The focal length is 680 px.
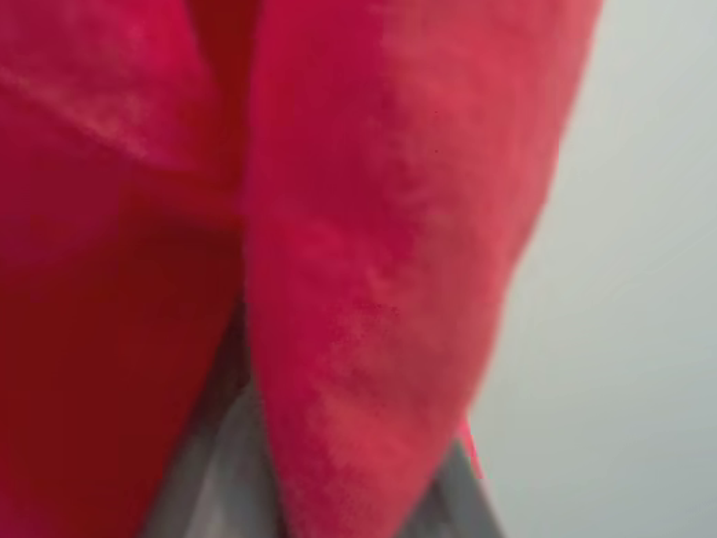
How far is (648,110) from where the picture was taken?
51.4cm

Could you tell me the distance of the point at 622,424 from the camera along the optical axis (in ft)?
1.97

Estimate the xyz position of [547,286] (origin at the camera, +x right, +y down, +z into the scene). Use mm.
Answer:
(155, 14, 586)

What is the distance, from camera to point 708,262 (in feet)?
1.75

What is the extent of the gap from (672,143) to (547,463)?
0.978 feet

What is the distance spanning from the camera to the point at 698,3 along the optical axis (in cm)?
47.7

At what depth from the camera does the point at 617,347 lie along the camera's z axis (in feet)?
1.91

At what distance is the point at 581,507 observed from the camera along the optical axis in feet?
2.10

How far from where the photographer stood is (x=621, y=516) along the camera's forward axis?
24.71 inches

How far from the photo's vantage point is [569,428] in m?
0.62

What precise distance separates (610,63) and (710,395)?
270 millimetres

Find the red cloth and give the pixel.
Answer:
(376, 168)

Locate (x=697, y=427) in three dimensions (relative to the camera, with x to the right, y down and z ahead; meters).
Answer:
(0.268, 0.125, 0.577)
